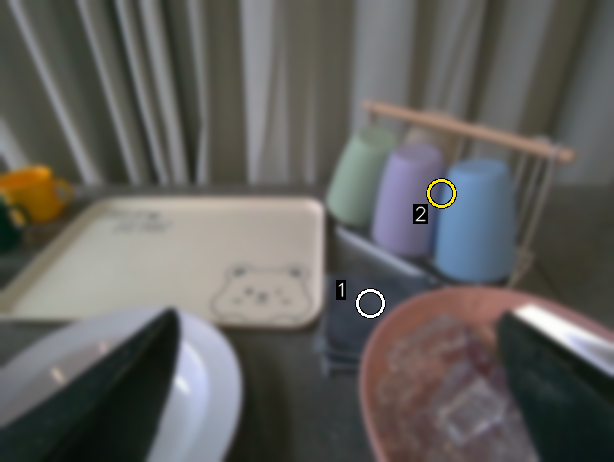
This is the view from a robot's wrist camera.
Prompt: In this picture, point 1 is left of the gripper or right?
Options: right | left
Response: right

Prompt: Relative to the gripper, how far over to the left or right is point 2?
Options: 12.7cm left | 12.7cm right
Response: 12.7cm right

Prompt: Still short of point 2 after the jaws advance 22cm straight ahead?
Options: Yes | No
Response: Yes

